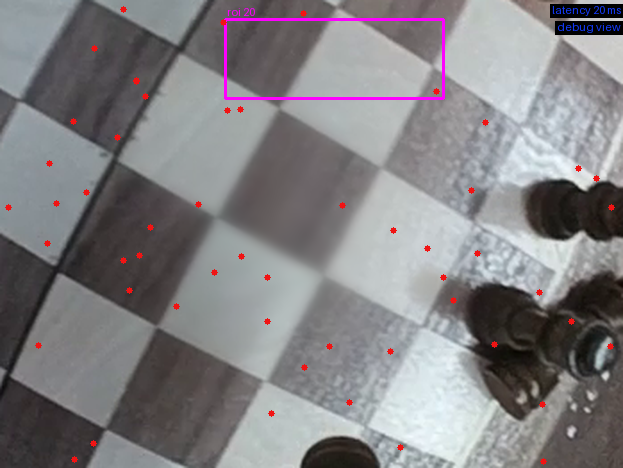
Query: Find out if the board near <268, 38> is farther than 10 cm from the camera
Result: yes
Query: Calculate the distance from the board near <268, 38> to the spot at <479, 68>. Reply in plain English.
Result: The spot at <479, 68> lies at a distance from the board near <268, 38> of about 5.7 cm.
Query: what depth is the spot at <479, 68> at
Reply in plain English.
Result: Relative to the camera, the spot at <479, 68> sits at a depth of 15.3 cm.
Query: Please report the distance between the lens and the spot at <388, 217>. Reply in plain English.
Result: The spot at <388, 217> is at a depth of 15.1 cm.
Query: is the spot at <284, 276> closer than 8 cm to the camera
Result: no
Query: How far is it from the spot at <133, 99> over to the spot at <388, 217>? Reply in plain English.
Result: The segment joining the spot at <133, 99> and the spot at <388, 217> has a length of 7.0 cm.
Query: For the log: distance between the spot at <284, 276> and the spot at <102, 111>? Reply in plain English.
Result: From the spot at <284, 276> to the spot at <102, 111> it is 6.0 cm.
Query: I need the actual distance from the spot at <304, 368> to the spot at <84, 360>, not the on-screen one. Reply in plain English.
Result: The distance separating the spot at <304, 368> and the spot at <84, 360> is roughly 5.5 cm.
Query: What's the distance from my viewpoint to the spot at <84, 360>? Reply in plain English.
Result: The distance from the camera to the spot at <84, 360> is 14.0 cm.
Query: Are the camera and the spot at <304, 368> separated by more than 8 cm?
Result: yes
